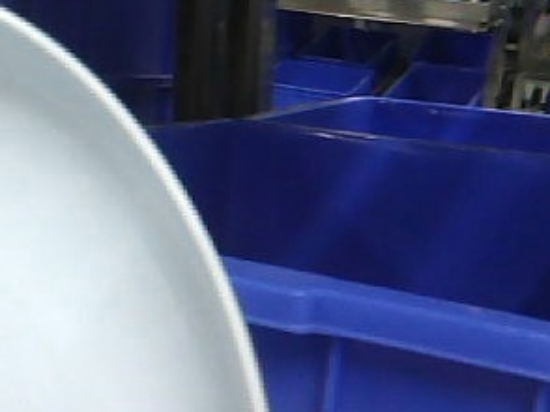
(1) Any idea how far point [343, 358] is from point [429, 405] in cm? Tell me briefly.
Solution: Around 3.3 centimetres.
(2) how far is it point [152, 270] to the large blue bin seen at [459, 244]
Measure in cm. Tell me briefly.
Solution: Somewhere around 63.7 centimetres.
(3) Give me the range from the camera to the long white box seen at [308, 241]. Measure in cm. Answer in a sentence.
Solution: I can't tell, because I don't see any long white box.
